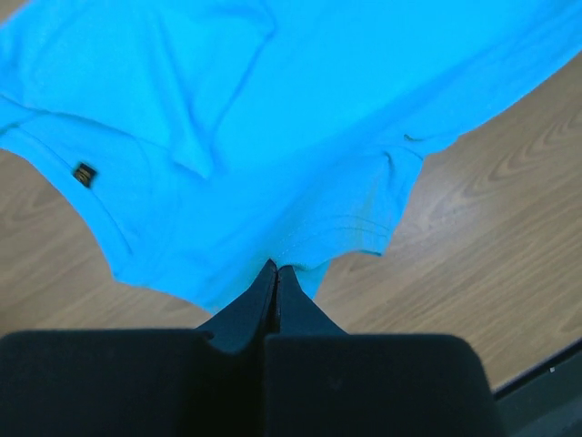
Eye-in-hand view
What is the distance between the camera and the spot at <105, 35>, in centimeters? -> Roughly 29.8 centimeters.
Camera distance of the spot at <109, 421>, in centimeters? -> Roughly 2.9 centimeters.
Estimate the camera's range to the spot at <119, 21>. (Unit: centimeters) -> Roughly 29.8 centimeters.
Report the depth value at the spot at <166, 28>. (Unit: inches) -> Roughly 11.8 inches.
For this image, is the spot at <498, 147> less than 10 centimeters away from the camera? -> No.
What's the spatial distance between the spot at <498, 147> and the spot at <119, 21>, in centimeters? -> Roughly 35.3 centimeters.
